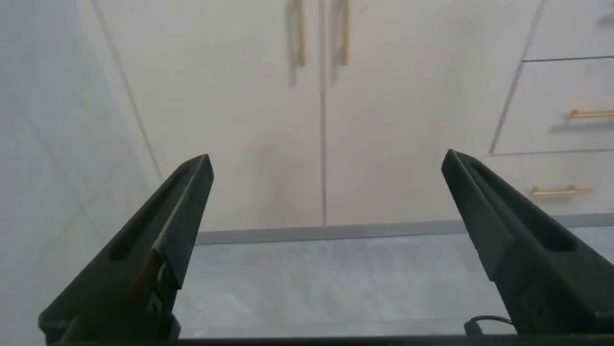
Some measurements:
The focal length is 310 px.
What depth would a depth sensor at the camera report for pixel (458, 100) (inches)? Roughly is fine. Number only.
26
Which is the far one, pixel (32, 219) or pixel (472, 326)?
pixel (472, 326)
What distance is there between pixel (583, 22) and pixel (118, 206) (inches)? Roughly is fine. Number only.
39
